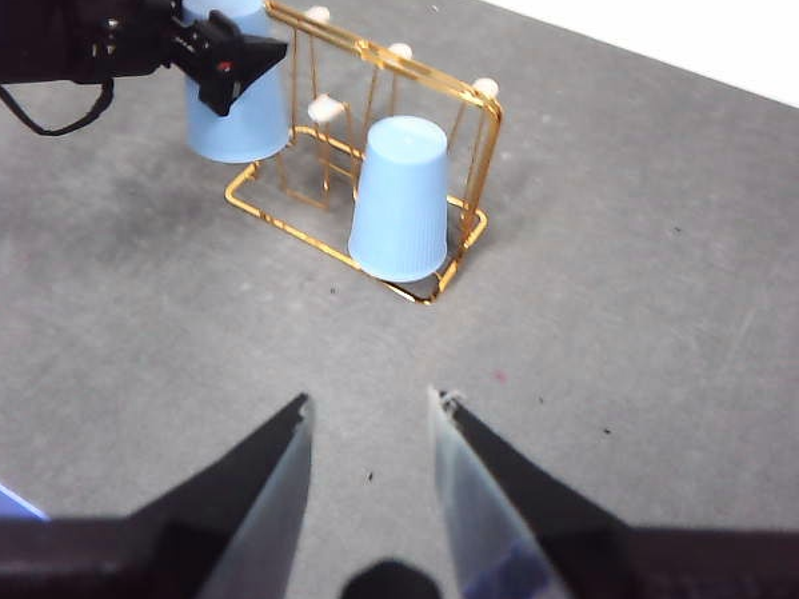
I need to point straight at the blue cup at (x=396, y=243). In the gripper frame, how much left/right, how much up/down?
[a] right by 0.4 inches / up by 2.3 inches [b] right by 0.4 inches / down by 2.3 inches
b
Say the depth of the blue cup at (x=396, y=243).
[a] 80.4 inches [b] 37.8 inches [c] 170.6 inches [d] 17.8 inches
d
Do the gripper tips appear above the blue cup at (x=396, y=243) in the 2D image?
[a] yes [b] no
b
